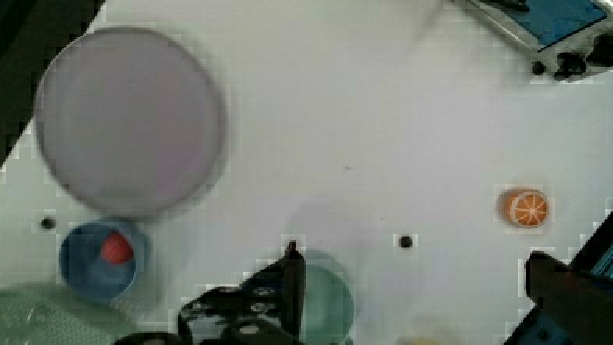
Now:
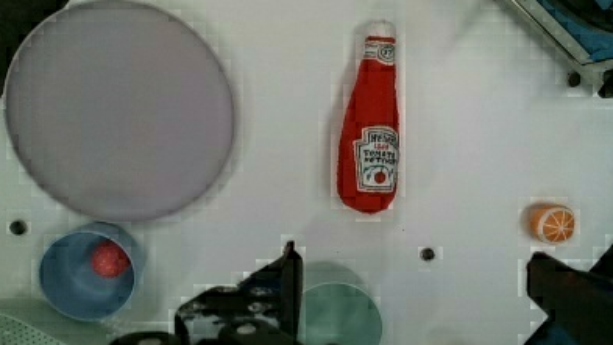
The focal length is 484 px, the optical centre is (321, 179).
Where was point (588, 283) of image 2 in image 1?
on the gripper
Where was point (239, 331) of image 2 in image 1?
on the gripper
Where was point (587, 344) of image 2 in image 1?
on the gripper
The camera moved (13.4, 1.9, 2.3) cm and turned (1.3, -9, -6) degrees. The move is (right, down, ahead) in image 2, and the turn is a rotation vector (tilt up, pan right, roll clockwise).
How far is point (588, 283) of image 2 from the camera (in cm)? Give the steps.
Same point in image 1: it moves with the camera, so can't triangulate
Depth ≈ 13.7 cm
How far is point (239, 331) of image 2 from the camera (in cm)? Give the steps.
Same point in image 1: it moves with the camera, so can't triangulate
Depth ≈ 10.2 cm
